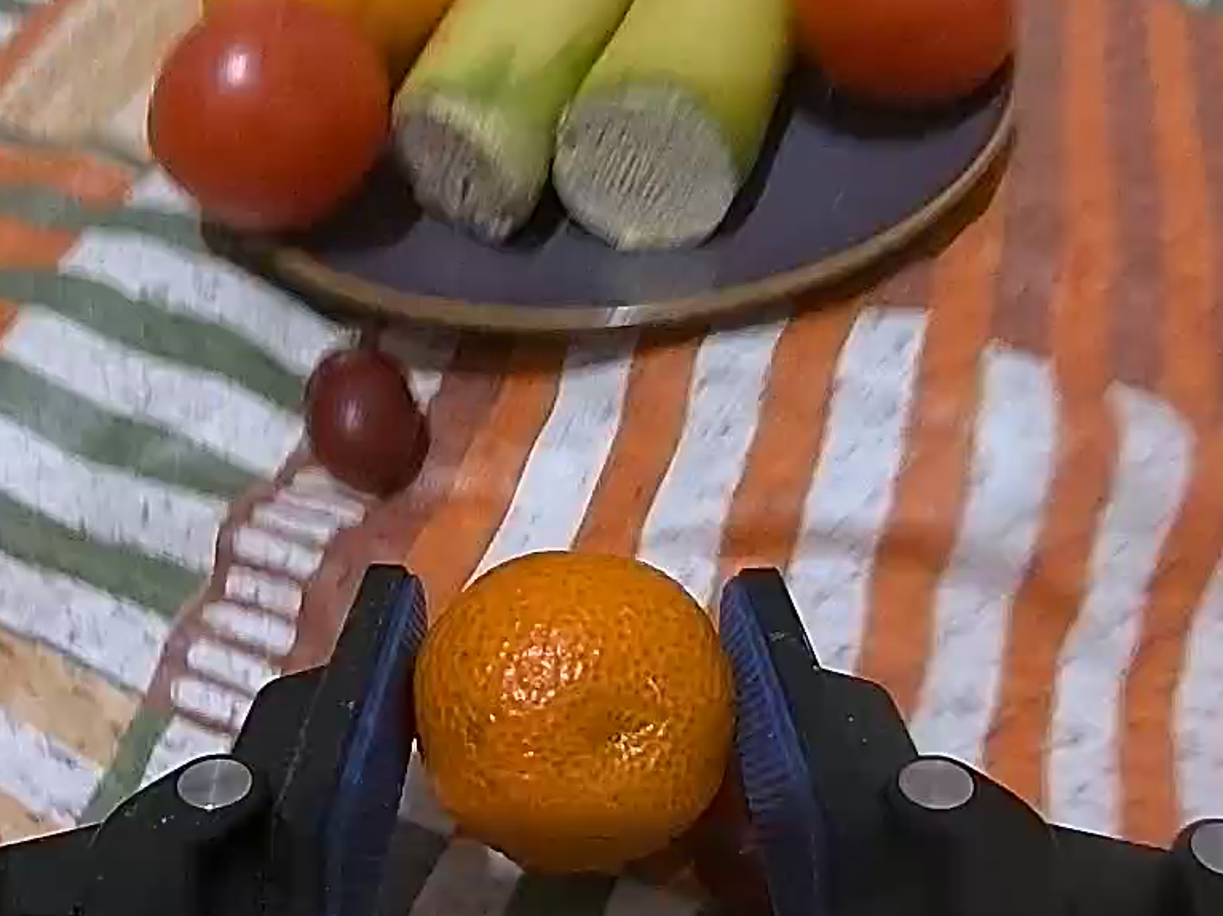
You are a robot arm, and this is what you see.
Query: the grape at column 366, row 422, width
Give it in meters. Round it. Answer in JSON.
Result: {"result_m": 0.02}
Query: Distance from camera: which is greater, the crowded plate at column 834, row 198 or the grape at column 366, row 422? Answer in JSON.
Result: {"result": "crowded plate"}
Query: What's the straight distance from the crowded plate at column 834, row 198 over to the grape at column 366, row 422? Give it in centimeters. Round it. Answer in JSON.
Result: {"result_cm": 10}
